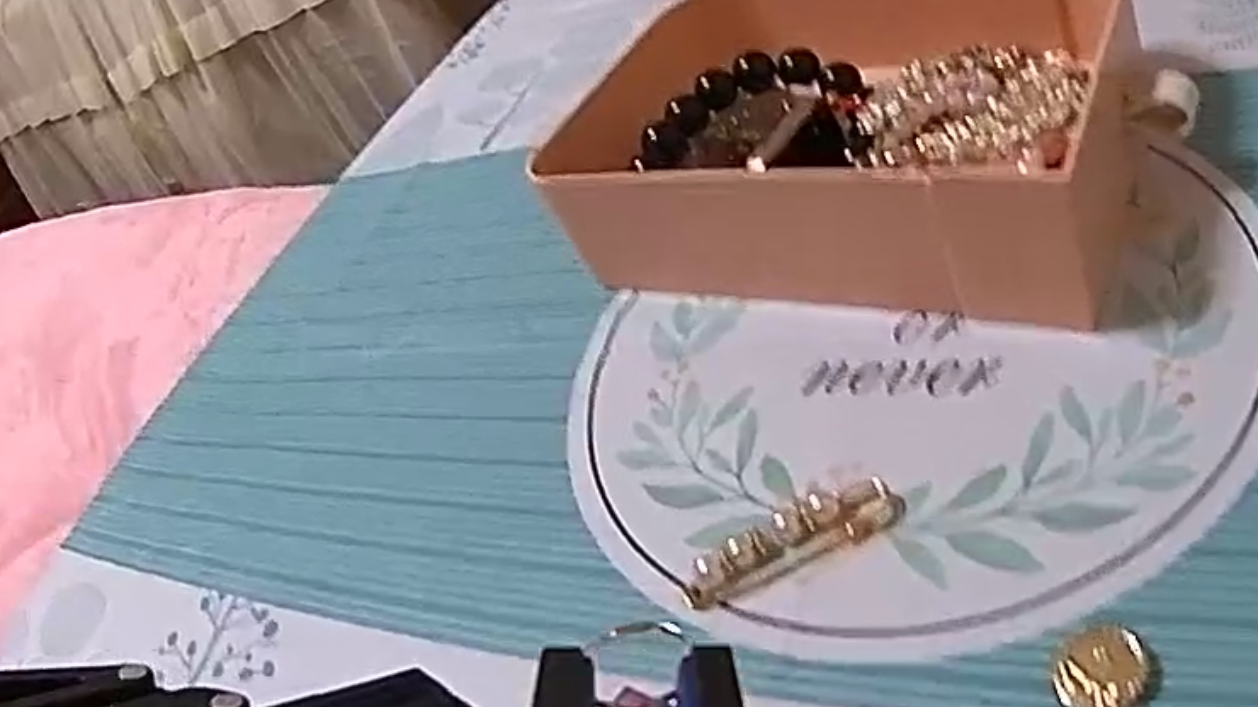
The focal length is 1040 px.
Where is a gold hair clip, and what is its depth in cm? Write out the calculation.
Position in the image: (830, 520)
Edges: (691, 580), (893, 491)
Apparent span = sqrt((893 - 691)^2 + (580 - 491)^2) = 221 px
Actual span: about 5.2 cm
Depth = focal length * actual span / apparent span = 1040 * 5.2 / 221 = 24.5 cm
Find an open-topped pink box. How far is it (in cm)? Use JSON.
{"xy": [1000, 243], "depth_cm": 24.2}
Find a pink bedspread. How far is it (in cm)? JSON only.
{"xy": [46, 335], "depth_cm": 92.8}
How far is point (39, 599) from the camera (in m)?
0.371
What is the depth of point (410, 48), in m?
1.369
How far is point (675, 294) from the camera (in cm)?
32.9
